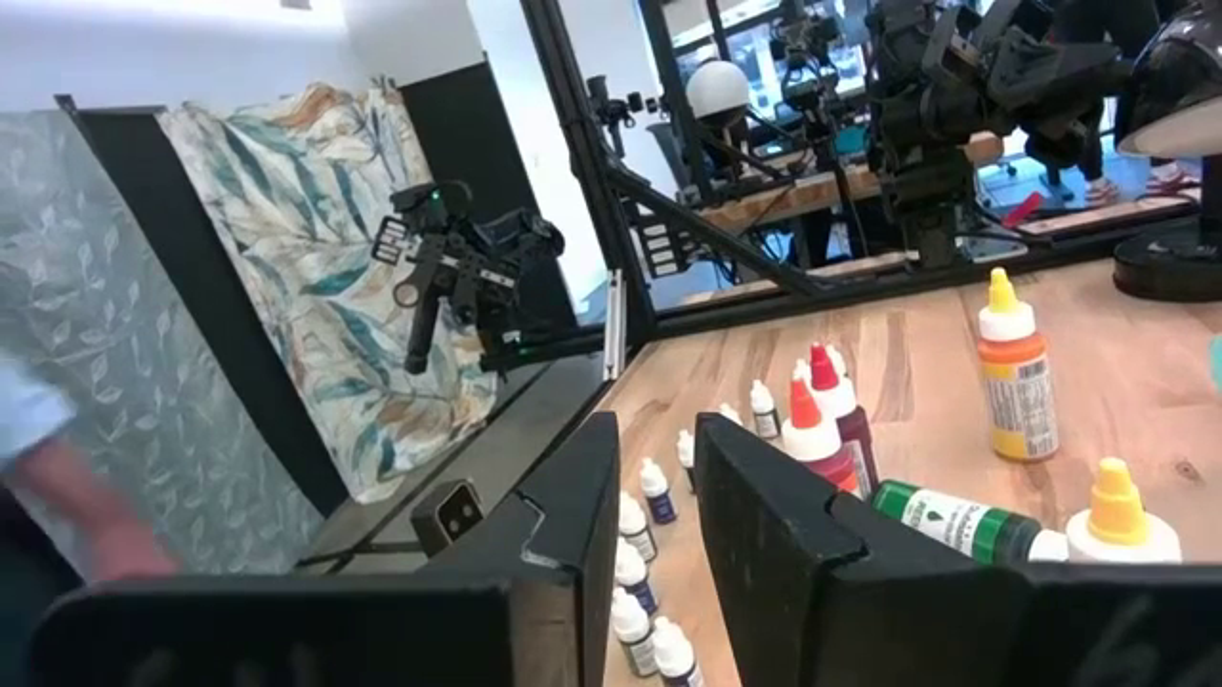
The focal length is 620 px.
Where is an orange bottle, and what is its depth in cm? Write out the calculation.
Pixel: (1012, 346)
Endpoints: (1000, 267), (1028, 460)
Span in the image = sqrt((1028 - 1000)**2 + (460 - 267)**2) = 195 px
Actual span ~ 11.8 cm
Distance = focal length * actual span / span in the image = 620 * 11.8 / 195 = 37.5 cm
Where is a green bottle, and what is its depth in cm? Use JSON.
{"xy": [995, 535], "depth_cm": 28.8}
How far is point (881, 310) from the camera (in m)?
0.68
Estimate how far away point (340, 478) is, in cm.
268.8
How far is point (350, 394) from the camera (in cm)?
278.1
